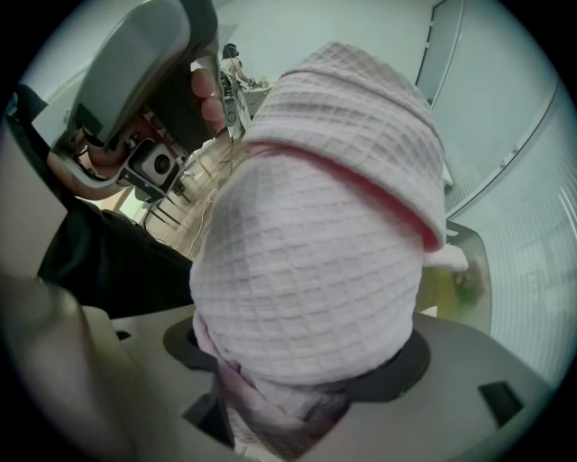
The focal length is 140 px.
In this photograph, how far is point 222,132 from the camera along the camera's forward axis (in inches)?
94.83

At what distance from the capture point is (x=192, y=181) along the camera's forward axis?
1.83 m

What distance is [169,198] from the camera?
156.6 centimetres

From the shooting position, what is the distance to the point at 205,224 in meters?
1.41

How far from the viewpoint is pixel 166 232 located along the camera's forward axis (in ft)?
4.77

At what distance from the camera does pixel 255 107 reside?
2213 millimetres

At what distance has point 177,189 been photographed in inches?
63.17
